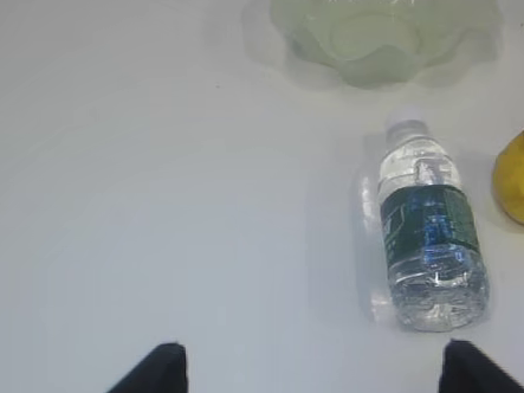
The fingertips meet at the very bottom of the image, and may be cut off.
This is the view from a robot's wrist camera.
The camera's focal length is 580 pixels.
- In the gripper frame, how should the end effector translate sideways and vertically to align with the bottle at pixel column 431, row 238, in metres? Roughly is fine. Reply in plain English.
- To center the bottle at pixel column 431, row 238 on the tool axis, the gripper moves 0.08 m to the right and 0.06 m down.
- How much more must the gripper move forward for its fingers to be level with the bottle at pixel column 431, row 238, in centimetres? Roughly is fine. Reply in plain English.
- Only counting the approach direction, the bottle at pixel column 431, row 238 is forward of the fingertip plane by 23 cm.
